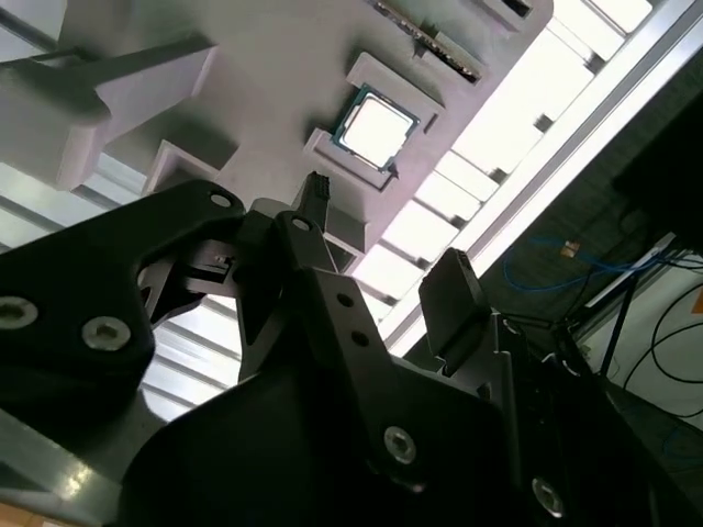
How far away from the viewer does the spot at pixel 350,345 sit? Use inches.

Approx. 3.0 in

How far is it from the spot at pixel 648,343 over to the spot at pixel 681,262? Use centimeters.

Approx. 28.4 cm

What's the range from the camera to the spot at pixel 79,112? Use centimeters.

Approx. 12.2 cm

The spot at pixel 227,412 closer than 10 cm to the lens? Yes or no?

Yes

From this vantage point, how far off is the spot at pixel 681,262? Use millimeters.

Approx. 1100 mm

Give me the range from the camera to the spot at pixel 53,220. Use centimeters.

Approx. 30.4 cm

